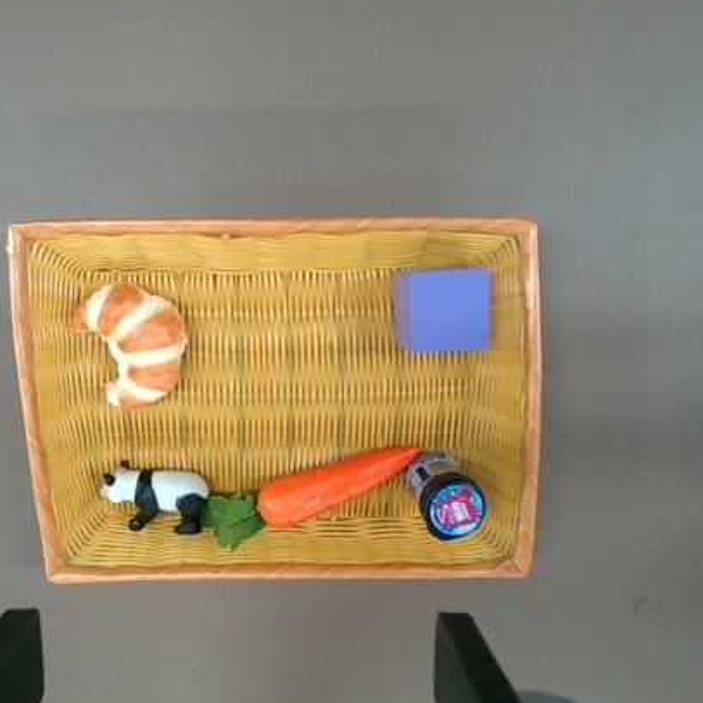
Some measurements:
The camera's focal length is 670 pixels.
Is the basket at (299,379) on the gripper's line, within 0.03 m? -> No
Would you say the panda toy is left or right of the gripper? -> Pretty sure it's left.
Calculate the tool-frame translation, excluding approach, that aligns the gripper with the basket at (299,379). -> Go 0.026 m to the right and 0.043 m up.
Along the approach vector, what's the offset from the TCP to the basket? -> 0.416 m from the fingertips.
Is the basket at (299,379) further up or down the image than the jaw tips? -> The basket at (299,379) is further up in the image.
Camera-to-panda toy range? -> Roughly 0.559 m from the viewpoint.
